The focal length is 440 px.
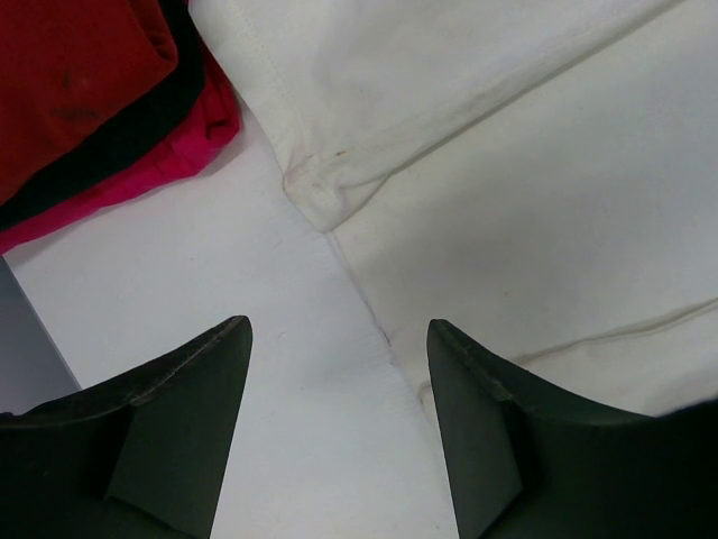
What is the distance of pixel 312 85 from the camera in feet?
0.678

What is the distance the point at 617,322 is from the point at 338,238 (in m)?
0.134

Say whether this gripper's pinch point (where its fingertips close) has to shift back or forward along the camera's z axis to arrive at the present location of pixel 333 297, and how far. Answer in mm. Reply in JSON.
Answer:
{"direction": "forward", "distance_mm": 83}

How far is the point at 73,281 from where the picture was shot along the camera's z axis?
11.43 inches

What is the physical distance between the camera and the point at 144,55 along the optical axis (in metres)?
0.153

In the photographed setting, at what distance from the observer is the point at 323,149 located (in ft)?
0.695

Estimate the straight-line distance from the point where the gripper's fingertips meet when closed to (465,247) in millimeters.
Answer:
85

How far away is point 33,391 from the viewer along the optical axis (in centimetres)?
32.8

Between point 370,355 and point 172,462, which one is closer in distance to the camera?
point 172,462

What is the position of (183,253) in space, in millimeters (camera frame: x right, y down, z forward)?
(-100, -14, 256)

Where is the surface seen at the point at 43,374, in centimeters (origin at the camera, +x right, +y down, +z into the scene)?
(-24.2, 7.6, 33.7)

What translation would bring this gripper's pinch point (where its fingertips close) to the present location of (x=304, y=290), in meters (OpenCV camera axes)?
(-0.021, -0.009, 0.088)

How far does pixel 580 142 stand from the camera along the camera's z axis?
0.179 meters

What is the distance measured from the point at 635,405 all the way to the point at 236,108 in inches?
9.33

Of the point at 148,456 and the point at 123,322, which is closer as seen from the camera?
the point at 148,456

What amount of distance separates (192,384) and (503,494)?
0.226 feet

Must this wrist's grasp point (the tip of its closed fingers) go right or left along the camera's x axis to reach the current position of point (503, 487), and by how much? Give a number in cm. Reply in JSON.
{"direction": "right", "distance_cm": 3.3}

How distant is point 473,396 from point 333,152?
147 millimetres

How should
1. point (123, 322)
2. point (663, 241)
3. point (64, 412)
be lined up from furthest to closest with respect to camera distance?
point (123, 322), point (663, 241), point (64, 412)

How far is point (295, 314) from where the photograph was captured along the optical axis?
0.796 feet

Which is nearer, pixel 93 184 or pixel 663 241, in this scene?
pixel 663 241

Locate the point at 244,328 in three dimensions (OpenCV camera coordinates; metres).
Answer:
(-0.038, 0.018, 0.151)

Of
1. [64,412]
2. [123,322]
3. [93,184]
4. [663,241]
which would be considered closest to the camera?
[64,412]

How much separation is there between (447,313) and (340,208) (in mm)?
73

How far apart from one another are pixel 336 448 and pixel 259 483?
6.6cm

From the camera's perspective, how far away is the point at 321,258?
0.229 meters

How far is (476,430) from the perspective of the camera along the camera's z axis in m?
0.096
